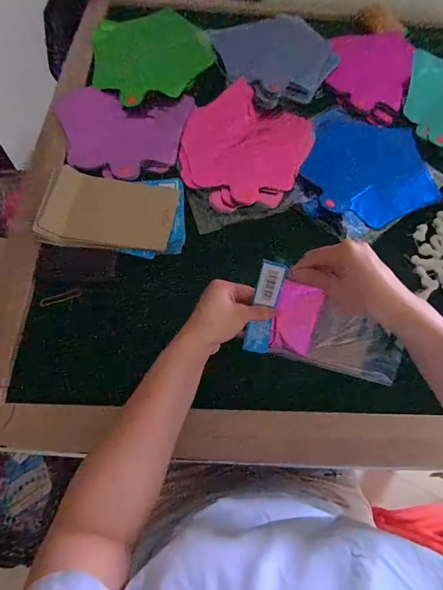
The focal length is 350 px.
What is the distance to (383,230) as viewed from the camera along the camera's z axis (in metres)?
0.55

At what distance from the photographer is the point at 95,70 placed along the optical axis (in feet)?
2.21

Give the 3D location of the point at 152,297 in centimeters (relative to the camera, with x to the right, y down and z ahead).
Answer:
(-10.0, 0.3, 51.0)

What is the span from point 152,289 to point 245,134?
320 millimetres

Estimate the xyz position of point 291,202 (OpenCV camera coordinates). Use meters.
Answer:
(0.112, -0.148, 0.560)

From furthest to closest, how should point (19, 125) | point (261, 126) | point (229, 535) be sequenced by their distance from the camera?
point (19, 125) → point (261, 126) → point (229, 535)

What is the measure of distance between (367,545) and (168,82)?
0.74 m

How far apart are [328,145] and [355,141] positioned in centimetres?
5.4

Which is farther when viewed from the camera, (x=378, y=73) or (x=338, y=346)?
(x=378, y=73)

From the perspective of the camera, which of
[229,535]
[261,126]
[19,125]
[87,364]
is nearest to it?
[229,535]

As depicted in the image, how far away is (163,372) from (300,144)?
468mm

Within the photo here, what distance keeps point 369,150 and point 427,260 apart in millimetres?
223

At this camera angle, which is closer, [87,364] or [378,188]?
[87,364]

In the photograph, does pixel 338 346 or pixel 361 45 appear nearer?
pixel 338 346

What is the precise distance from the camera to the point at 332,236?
0.54 m

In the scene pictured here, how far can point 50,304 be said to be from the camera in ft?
1.58

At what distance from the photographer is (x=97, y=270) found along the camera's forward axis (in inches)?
19.47

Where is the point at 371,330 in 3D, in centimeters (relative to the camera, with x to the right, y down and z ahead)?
(17.4, 4.2, 40.6)

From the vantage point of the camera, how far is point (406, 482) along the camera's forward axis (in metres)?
1.20

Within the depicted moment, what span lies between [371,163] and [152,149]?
14.82 inches

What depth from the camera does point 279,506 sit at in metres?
0.41

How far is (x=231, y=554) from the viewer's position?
10.49 inches

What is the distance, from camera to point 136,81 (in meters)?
0.66
